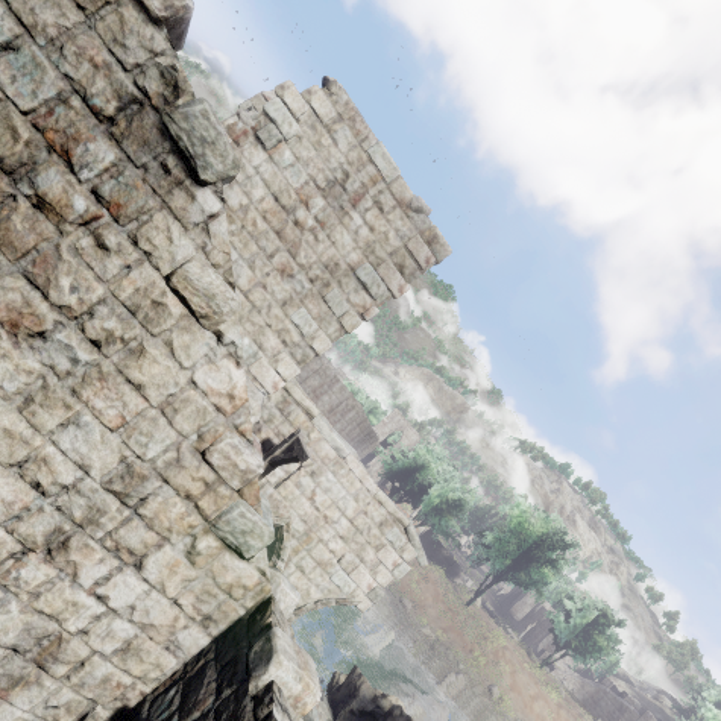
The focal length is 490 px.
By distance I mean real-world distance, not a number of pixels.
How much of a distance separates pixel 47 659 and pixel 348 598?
7685 mm

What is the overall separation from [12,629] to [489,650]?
4471 centimetres

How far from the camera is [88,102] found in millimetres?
4727

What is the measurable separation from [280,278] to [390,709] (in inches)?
434

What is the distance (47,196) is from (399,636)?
121 ft

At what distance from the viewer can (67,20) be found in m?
4.60

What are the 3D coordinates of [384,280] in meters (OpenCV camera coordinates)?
(0.55, -1.69, 10.48)

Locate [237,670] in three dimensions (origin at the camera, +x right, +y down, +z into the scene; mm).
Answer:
(-1359, 3461, 5308)

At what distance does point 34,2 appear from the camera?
4.52 metres

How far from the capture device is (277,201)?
10.1 metres

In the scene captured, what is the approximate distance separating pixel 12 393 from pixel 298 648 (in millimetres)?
4037

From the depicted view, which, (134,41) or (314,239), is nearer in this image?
(134,41)

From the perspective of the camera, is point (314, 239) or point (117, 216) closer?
point (117, 216)

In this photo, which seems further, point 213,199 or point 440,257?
point 440,257

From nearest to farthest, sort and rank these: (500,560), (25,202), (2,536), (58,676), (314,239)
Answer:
1. (25,202)
2. (2,536)
3. (58,676)
4. (314,239)
5. (500,560)

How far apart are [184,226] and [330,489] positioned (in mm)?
8082

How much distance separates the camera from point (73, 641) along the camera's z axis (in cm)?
553

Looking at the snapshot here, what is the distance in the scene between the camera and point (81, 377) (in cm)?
507

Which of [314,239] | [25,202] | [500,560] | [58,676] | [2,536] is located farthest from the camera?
[500,560]

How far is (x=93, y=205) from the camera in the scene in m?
4.86

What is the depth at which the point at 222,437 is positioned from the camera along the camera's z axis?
558 cm

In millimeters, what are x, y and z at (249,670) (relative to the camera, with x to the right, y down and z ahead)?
(-1179, 3333, 5104)

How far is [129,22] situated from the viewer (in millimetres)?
4727
